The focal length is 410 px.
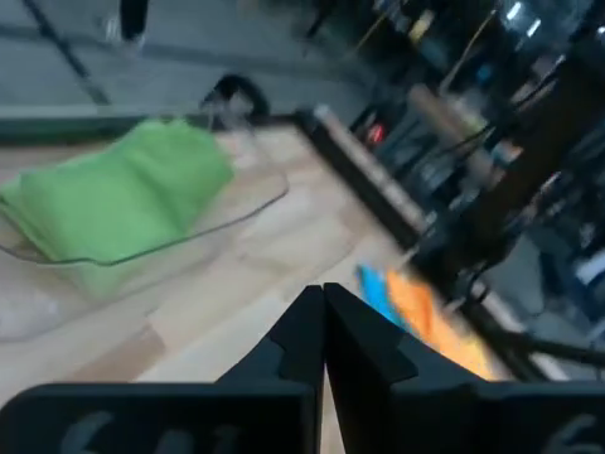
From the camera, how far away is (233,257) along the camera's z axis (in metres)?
0.429

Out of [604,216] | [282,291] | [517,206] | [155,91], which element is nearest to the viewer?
[282,291]

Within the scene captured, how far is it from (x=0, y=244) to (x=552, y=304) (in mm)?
3037

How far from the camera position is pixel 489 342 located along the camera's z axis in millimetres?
678

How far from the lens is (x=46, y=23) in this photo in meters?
1.954

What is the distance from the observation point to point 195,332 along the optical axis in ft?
1.123

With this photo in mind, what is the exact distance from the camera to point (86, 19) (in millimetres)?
2205

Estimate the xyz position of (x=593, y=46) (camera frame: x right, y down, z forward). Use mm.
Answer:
(301, -188, 437)

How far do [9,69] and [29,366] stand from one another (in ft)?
6.086

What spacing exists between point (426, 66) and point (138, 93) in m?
2.719

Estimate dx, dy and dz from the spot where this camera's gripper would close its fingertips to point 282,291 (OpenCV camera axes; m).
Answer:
(-0.027, 0.051, 0.337)

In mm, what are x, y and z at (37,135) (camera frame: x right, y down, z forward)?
(-240, -83, 355)

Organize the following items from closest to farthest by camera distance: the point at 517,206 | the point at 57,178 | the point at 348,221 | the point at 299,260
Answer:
the point at 57,178
the point at 299,260
the point at 517,206
the point at 348,221

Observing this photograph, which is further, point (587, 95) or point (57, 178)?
point (587, 95)

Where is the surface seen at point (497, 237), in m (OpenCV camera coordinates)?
(0.286, 0.016, 0.613)

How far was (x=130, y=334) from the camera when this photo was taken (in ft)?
0.992

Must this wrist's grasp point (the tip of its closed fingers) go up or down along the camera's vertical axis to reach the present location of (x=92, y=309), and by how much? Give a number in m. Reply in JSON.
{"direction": "down", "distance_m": 0.041}

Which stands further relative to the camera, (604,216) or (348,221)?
(604,216)

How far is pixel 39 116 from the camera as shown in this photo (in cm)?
35.9

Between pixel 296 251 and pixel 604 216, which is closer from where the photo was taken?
pixel 296 251

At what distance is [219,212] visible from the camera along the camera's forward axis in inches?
18.21

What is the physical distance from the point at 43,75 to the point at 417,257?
5.967 feet

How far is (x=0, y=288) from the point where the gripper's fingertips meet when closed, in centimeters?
26.1

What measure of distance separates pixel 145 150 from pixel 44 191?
0.111 m

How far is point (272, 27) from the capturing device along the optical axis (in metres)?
4.113

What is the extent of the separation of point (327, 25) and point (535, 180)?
422.3 centimetres

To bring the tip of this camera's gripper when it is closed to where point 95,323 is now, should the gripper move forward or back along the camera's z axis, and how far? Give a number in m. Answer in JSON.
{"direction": "forward", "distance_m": 0.181}
